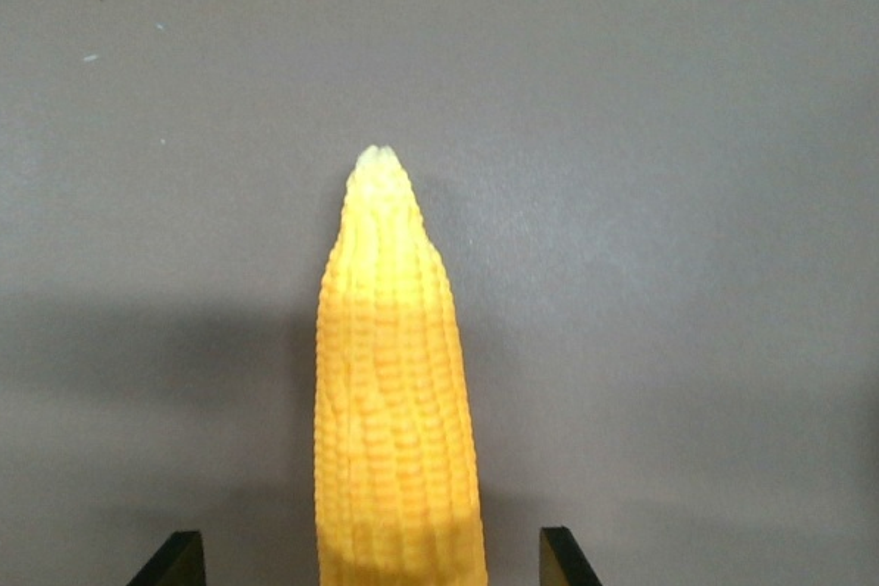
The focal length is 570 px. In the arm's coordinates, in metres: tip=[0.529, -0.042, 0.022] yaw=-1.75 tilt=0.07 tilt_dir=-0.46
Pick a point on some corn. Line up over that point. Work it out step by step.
Corn: pixel (399, 527)
Spot straight below the gripper: (373, 538)
Offset right in the picture ~ 0.007 m
Offset up in the picture ~ 0.009 m
Picture right, in the arm's axes = (cos(yaw), sin(yaw)) = (cos(-1.75), sin(-1.75)) = (-0.178, -0.984)
Picture up, in the arm's axes = (-sin(yaw), cos(yaw)) = (0.984, -0.178)
Move = offset right * picture right + offset up * picture up = 0.007 * (-0.178, -0.984) + 0.009 * (0.984, -0.178) = (0.008, -0.008) m
Target = tip + move = (0.529, -0.042) + (0.008, -0.008) = (0.537, -0.050) m
Distance to move = sqrt(0.008**2 + (-0.008)**2) = 0.011 m
Lined up before the move (within 0.02 m)? 0.011 < 0.02, so yes
